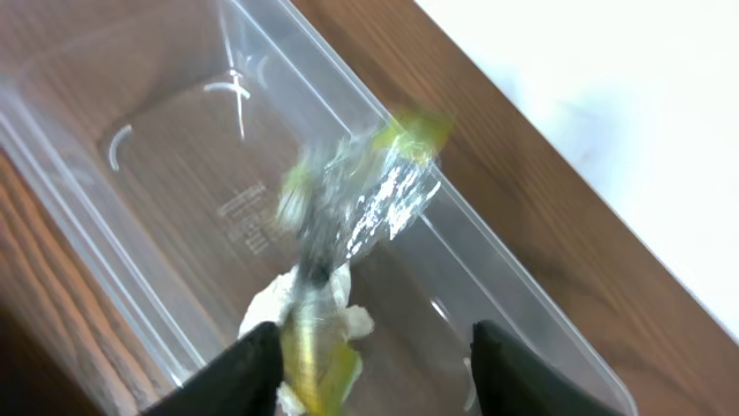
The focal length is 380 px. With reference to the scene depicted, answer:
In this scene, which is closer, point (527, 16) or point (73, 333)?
point (73, 333)

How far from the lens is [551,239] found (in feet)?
0.966

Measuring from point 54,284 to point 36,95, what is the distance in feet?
0.420

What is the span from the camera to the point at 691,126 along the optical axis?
0.236 m

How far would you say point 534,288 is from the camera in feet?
0.913

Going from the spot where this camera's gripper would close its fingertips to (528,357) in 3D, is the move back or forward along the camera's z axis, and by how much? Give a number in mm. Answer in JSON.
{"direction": "back", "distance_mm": 23}

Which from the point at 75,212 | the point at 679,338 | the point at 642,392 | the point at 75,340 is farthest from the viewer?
the point at 679,338

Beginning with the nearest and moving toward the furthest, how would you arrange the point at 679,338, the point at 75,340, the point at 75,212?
the point at 75,340, the point at 75,212, the point at 679,338

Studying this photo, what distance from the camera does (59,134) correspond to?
0.786ft

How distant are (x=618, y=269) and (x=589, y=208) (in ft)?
0.175

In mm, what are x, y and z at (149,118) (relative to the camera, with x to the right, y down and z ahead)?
(-153, -62, 255)

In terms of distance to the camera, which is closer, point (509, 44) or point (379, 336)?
point (379, 336)

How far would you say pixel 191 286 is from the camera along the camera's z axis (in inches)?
8.98

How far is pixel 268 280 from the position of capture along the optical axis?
0.238 metres

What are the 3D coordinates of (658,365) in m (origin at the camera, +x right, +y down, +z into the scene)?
(0.216, 0.118, 0.280)

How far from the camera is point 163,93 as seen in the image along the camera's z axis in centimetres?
26.1

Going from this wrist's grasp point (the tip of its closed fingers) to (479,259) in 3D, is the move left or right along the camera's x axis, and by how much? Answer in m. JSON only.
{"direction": "right", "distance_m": 0.080}

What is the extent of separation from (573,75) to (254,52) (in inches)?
9.47

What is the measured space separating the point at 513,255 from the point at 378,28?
0.728 ft

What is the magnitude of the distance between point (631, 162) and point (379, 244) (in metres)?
0.199

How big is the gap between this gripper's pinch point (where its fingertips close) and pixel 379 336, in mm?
156

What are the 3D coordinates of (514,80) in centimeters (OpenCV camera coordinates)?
(11.9, -10.8, 31.5)

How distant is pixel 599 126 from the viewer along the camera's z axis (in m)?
0.282

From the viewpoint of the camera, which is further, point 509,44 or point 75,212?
point 509,44

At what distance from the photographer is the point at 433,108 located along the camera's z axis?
0.311m

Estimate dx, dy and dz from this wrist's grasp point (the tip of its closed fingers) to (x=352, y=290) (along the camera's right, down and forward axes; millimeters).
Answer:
(-12, 20, 154)

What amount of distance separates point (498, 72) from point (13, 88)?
1.161 ft
